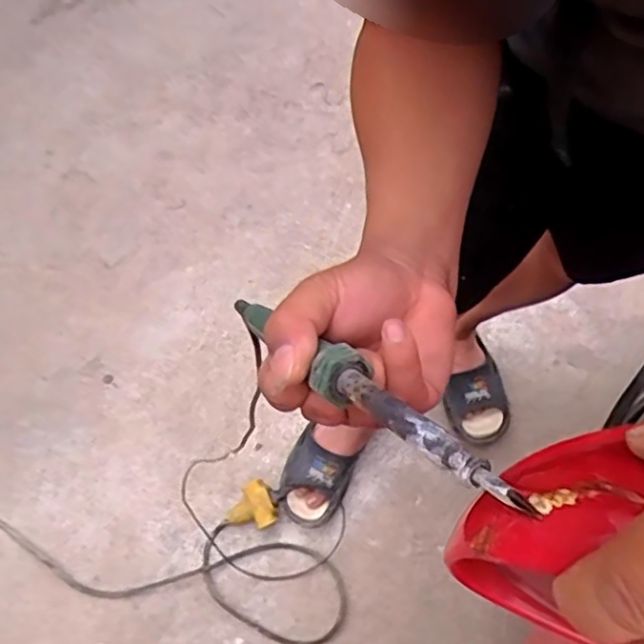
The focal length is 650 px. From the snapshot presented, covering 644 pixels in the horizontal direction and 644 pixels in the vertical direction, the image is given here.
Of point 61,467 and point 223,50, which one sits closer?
point 61,467

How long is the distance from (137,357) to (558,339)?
86.0cm

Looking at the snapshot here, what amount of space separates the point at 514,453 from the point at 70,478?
32.86 inches

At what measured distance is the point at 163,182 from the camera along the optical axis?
1.439m

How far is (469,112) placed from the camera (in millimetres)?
446

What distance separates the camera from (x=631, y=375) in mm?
1269

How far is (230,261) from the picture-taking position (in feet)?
4.504

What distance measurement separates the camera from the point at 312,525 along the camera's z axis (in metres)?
1.146

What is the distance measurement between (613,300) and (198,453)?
0.895 m

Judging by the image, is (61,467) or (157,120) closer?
(61,467)

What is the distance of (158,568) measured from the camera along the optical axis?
115.6cm

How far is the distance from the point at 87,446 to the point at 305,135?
84.8 cm

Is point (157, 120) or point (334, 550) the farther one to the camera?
point (157, 120)

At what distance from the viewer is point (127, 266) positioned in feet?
4.643

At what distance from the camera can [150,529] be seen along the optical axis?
118.0cm

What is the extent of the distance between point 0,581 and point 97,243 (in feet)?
2.298

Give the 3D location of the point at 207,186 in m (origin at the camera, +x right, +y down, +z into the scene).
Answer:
(-0.258, -0.305, 1.469)

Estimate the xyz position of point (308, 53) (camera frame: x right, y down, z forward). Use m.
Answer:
(-0.035, -0.670, 1.635)

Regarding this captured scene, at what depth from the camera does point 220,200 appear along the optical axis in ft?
4.809

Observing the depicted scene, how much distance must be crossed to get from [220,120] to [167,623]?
1108 millimetres

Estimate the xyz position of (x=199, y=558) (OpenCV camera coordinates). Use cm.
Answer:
(-21.6, 41.7, 115.2)

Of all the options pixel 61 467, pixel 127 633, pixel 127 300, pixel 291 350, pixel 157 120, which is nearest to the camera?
pixel 291 350

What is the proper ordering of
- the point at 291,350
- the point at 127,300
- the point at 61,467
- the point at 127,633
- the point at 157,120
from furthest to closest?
the point at 157,120
the point at 127,300
the point at 61,467
the point at 127,633
the point at 291,350
